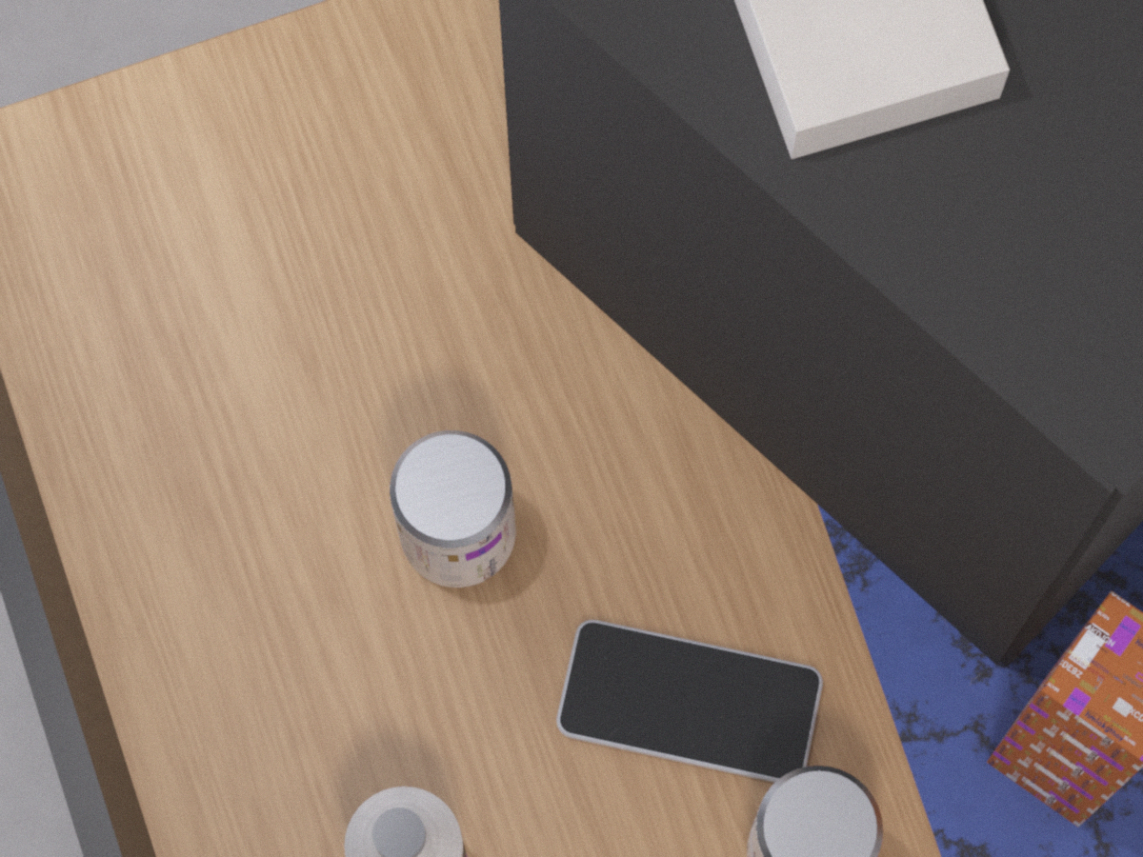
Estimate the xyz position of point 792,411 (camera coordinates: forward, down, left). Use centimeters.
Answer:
(173.6, -1.0, -13.3)

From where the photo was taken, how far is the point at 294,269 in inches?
74.73

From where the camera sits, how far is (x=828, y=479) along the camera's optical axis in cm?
178.8

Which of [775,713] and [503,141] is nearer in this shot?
[775,713]

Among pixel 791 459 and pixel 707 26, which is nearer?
pixel 707 26

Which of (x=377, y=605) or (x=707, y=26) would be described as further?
(x=377, y=605)

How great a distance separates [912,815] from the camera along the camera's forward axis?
1.793 metres

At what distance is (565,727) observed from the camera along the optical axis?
70.94 inches

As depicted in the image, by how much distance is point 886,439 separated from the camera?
1.636m

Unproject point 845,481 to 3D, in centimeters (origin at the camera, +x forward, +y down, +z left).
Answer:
(176.3, 3.2, -16.7)

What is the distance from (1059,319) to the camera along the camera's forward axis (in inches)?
57.18

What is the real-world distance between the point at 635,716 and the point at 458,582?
14.0cm

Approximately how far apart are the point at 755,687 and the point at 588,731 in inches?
4.28

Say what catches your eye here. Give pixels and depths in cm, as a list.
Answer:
- can (453, 508): 173.7 cm

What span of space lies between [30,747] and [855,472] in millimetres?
1231

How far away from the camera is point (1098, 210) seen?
1469 mm

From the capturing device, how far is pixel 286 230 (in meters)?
1.906

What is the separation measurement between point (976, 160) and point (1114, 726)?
0.329 metres
